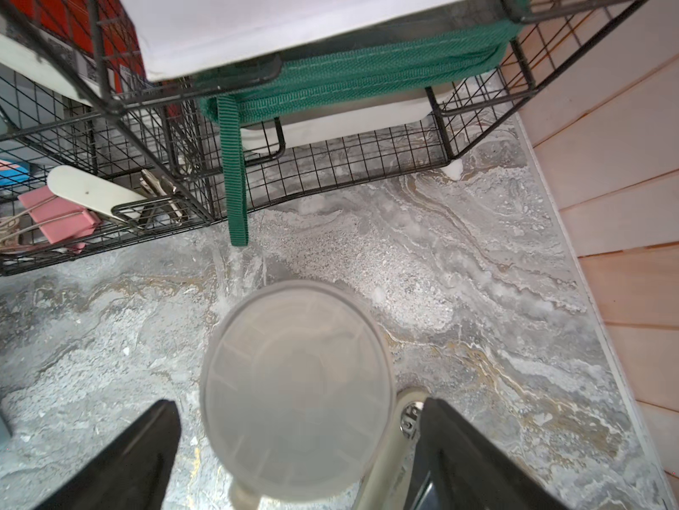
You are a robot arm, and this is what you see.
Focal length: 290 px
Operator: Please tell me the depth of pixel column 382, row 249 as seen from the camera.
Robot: 10.0 inches
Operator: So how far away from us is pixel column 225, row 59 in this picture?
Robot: 3.8 inches
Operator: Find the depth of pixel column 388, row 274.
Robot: 9.9 inches
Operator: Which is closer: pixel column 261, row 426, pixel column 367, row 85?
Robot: Pixel column 261, row 426
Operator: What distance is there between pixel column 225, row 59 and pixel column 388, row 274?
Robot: 7.6 inches
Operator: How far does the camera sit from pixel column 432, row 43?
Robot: 5.7 inches
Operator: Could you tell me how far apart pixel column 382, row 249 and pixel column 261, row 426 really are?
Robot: 7.2 inches
